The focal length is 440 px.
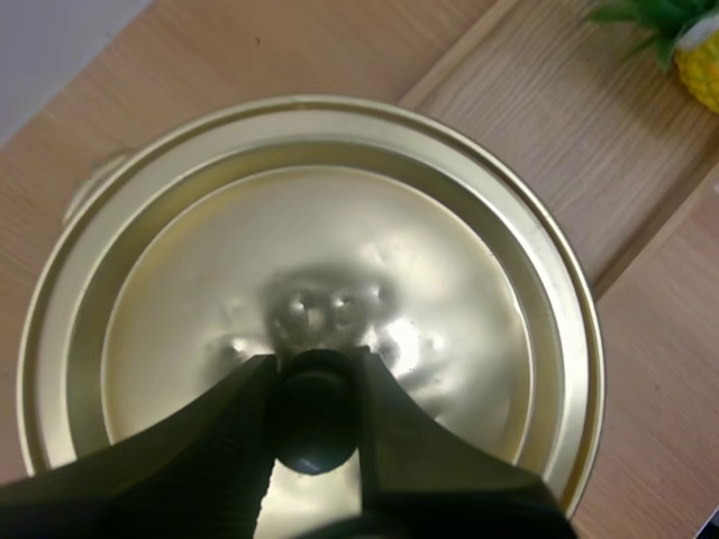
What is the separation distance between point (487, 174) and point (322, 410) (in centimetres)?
9.0

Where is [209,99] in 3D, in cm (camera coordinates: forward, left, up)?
(24.9, 9.1, 9.7)

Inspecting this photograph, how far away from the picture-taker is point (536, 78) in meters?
0.26

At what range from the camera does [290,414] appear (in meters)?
0.11

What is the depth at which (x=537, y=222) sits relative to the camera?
0.472 ft

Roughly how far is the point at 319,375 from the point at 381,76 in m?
0.20

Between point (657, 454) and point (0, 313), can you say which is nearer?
point (0, 313)

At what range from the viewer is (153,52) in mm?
248

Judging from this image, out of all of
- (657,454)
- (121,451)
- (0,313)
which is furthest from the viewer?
(657,454)

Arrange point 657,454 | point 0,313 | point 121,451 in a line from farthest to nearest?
point 657,454 > point 0,313 > point 121,451

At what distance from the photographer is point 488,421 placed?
150 mm

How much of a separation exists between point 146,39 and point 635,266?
304 mm

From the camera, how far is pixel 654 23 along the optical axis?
8.62 inches

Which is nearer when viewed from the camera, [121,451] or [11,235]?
[121,451]

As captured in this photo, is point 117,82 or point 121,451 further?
point 117,82

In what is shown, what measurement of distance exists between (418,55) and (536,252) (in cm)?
17.0

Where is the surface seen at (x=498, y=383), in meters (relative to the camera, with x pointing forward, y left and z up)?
(0.150, -0.045, -0.040)

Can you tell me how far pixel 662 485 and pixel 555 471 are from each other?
174 millimetres

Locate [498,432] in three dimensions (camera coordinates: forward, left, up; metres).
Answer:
(0.150, -0.045, -0.057)

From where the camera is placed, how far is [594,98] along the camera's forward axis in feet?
0.85

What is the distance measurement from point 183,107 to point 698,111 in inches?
12.01

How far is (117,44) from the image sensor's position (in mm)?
246

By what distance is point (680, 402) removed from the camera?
10.26 inches
